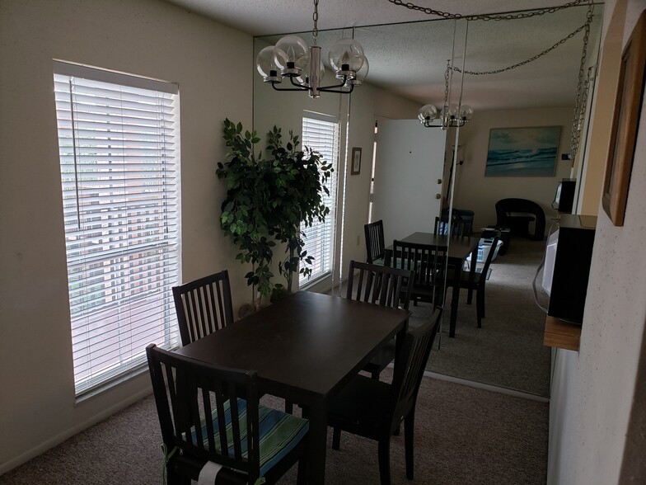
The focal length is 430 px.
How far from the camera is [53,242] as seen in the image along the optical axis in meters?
2.19

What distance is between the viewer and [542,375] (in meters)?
3.14

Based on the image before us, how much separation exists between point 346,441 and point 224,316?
39.2 inches

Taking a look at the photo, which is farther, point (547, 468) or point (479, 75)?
point (479, 75)

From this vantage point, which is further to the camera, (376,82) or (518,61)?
(376,82)

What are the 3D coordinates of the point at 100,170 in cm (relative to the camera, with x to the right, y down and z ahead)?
(-123, -40, 239)

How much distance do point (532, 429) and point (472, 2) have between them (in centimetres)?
254

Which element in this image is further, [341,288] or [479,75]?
[341,288]

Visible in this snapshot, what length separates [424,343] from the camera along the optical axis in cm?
185

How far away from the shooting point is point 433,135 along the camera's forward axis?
3.16m

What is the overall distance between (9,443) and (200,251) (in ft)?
5.04

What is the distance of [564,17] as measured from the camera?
8.38 ft

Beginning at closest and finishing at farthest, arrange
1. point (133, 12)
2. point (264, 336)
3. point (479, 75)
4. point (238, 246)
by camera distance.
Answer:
point (264, 336), point (133, 12), point (479, 75), point (238, 246)

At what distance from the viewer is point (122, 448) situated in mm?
2312

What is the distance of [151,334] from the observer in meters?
2.90

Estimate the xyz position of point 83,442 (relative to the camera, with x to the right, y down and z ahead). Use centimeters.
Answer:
(-130, 109, 235)

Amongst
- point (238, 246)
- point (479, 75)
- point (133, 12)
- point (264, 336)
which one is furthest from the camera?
point (238, 246)

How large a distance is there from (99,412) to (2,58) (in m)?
1.92

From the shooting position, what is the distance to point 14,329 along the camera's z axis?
6.81 feet

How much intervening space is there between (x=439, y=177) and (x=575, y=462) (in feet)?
7.78

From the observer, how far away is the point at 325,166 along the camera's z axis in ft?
11.7

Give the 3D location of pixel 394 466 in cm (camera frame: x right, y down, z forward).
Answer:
(37, 116, 224)

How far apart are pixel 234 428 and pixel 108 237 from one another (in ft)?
5.11
